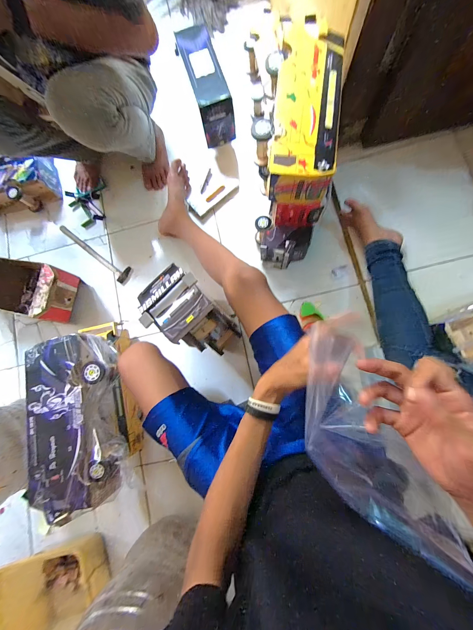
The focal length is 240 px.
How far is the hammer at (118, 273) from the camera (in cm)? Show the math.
Opposite edges: (59, 229), (131, 274)
Physical size across the view: about 30.6 cm
Size in the image = sqrt((131 - 59)^2 + (274 - 229)^2) = 85 px
Depth = focal length * physical size / size in the image = 240 * 30.6 / 85 = 86.4 cm
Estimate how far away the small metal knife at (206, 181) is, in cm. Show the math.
Opposite edges: (211, 170), (201, 194)
Physical size across the view: about 9.3 cm
Size in the image = sqrt((211 - 201)^2 + (194 - 170)^2) = 26 px
Depth = focal length * physical size / size in the image = 240 * 9.3 / 26 = 85.8 cm
